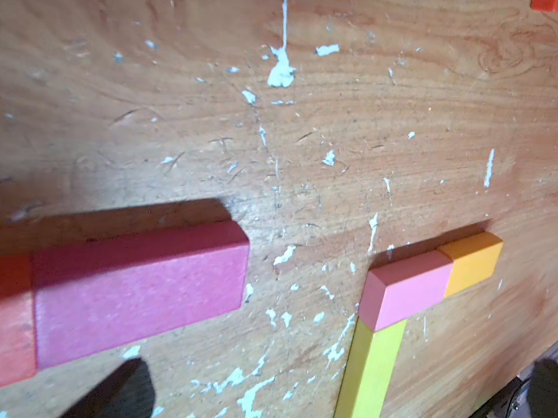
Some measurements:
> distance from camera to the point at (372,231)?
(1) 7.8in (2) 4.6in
1
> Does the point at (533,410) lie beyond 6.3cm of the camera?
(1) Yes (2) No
1
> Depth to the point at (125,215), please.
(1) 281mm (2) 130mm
2
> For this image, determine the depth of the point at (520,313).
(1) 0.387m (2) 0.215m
1
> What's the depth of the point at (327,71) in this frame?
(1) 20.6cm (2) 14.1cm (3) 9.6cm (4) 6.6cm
2
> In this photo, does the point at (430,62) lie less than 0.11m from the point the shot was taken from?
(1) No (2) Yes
1
